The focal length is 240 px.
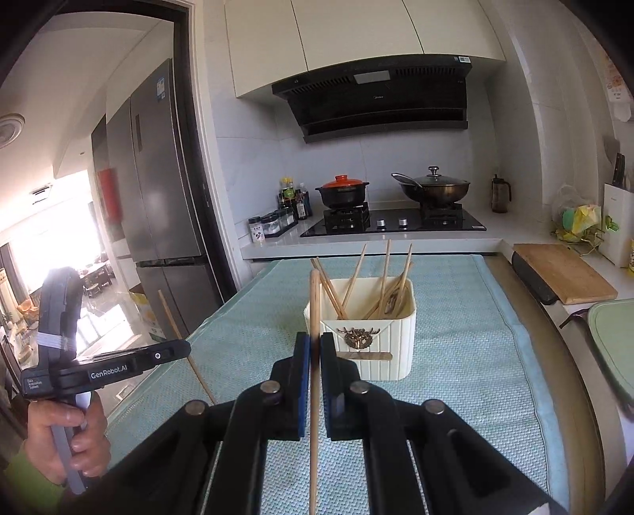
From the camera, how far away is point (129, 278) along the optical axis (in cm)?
206.9

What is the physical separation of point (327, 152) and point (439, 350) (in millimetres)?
1230

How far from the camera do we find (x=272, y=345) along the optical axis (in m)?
0.50

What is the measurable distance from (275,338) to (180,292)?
39.82 inches

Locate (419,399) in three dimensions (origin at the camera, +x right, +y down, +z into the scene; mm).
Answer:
(159, 188, 308)

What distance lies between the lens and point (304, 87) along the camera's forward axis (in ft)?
2.84

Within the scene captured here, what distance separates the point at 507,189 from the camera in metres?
0.86

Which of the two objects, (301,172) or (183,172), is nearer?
(183,172)

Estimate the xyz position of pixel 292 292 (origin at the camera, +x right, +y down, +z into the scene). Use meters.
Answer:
(-0.060, 0.054, 0.707)

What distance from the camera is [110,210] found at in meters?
1.25

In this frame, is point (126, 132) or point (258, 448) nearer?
point (258, 448)

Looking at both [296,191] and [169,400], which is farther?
[296,191]

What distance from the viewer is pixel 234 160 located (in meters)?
0.97

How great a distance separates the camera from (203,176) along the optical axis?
85.9 centimetres

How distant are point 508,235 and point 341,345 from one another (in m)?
0.77

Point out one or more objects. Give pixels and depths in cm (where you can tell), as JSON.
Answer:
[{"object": "red-lidded pot", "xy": [343, 190], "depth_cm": 101.8}, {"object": "wok", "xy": [434, 188], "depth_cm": 81.9}, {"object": "wooden cutting board", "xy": [563, 273]}]

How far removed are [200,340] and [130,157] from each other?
124.4 cm

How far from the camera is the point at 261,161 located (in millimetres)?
1173
